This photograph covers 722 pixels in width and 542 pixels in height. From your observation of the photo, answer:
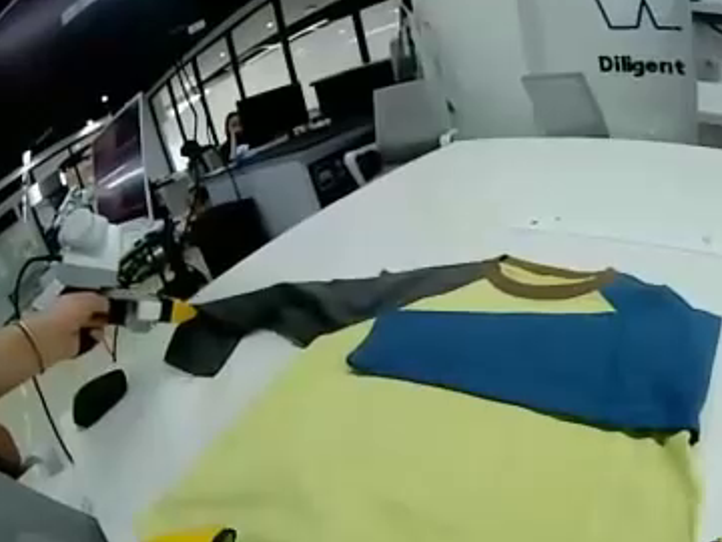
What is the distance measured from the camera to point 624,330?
0.290m

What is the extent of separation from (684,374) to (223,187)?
114.02 inches

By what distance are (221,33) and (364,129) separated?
3.465m

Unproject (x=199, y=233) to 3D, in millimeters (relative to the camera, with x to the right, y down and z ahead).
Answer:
(-1093, -280, 2711)

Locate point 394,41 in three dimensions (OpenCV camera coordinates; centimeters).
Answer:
(12.5, -149.8, 246.3)

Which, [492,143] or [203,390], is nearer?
[203,390]

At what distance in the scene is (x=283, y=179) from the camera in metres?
2.362

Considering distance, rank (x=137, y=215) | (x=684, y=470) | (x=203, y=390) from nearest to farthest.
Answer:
(x=684, y=470) < (x=203, y=390) < (x=137, y=215)

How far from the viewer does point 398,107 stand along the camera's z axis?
233.4cm

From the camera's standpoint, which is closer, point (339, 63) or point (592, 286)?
point (592, 286)

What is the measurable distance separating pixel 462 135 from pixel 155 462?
2.591 metres

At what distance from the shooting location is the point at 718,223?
40.7 cm

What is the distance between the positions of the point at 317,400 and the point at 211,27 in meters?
5.580

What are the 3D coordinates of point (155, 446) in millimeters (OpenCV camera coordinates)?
(-214, 158, 361)

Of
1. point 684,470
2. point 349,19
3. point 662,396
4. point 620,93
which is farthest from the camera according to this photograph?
point 349,19

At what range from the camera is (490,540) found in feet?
0.601

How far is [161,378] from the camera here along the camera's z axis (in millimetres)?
479

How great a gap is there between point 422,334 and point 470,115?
2.438m

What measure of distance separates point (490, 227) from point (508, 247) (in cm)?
7.7

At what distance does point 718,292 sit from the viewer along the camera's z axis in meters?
0.294

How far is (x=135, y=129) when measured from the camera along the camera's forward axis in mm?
653

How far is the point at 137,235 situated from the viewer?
683 mm
